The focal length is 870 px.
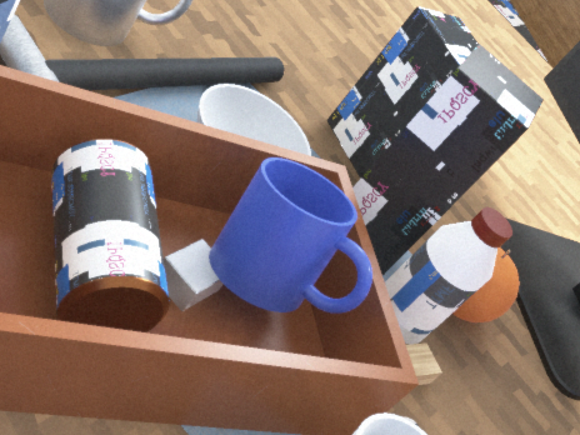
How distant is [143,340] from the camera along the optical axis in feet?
1.553

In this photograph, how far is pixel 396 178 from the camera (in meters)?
0.711

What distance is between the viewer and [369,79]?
832 mm

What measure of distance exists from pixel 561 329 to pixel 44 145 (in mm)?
524

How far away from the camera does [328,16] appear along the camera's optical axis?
1.037 meters

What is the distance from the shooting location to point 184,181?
2.153ft

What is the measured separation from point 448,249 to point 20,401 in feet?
1.088

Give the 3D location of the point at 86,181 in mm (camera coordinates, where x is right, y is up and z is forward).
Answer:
(-128, 23, 550)

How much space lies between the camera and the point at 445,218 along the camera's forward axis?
2.889 ft

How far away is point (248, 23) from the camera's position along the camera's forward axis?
0.921 metres

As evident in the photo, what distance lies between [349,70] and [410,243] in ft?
1.018

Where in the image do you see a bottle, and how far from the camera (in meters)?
(445,273), 0.664 meters

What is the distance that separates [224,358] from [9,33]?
325mm

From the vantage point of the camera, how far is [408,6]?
1.197m

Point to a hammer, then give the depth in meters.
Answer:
[133, 70], 0.714 meters

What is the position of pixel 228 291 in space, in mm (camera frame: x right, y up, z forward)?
(-45, -54, 638)
